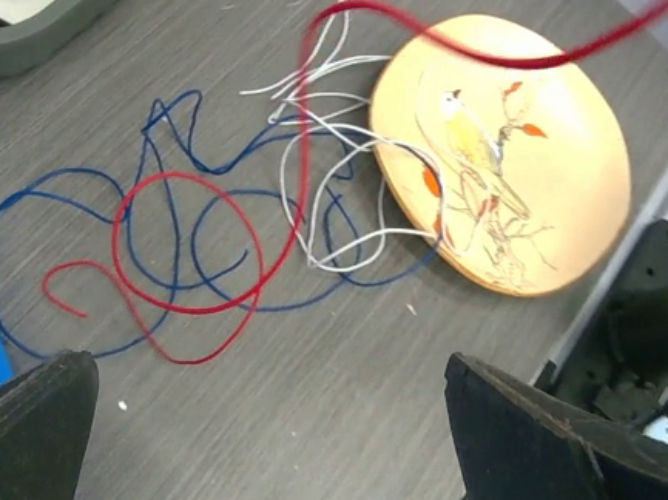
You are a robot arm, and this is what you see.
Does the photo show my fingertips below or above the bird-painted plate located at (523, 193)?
below
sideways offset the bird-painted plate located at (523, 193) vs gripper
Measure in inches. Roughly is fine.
right 7
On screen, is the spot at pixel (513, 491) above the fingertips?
no
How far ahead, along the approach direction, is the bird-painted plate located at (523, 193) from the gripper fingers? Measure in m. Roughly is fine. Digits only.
0.24
